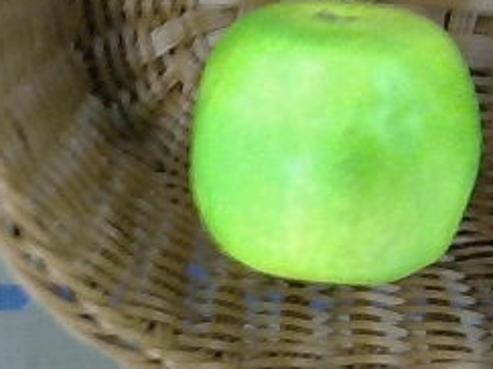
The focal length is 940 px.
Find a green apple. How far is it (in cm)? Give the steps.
Position in the image: (335, 159)
Opposite edges: (193, 141), (479, 141)
Size in the image = 479 − 193 = 286 px
True size ≈ 8.0 cm
Distance = focal length × true size ÷ size in the image = 940 × 8.0 ÷ 286 = 26.3 cm
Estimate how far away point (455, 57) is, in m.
0.268
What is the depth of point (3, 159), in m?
0.261
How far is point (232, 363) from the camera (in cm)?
27.9
